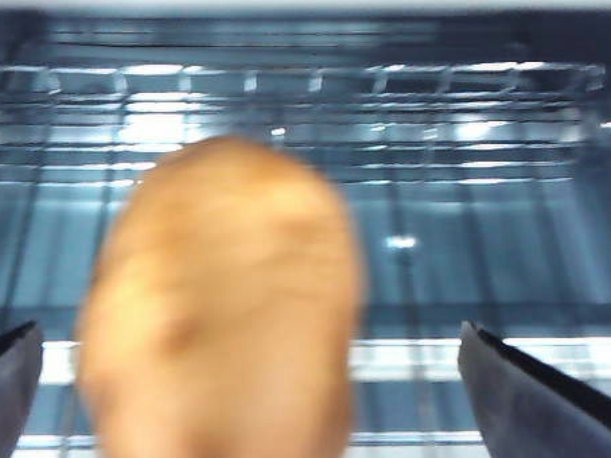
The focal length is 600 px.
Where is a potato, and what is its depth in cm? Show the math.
Location: (226, 330)
Edges: (78, 323), (349, 349)
Apparent size = √((349 - 78)² + (349 - 323)²) = 272 px
Real size ≈ 6.5 cm
Depth = focal length · real size / apparent size = 600 · 6.5 / 272 = 14.3 cm
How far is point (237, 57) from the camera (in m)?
0.263
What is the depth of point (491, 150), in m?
0.253
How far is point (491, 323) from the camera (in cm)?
21.4
